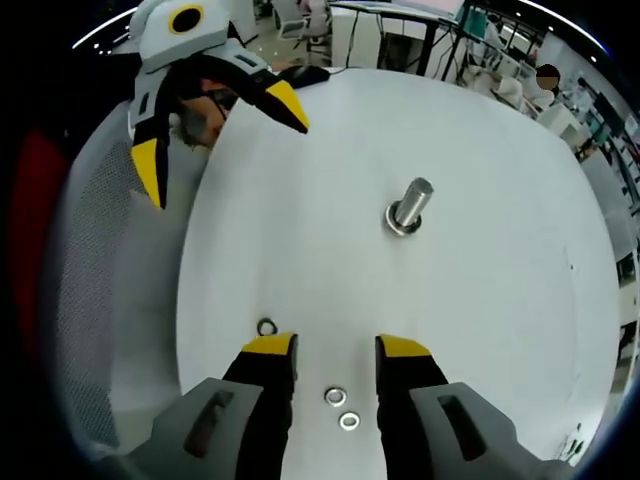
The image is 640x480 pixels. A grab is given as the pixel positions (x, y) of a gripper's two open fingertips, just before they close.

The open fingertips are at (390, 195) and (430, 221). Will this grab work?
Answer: Yes

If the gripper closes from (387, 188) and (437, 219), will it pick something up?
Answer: Yes

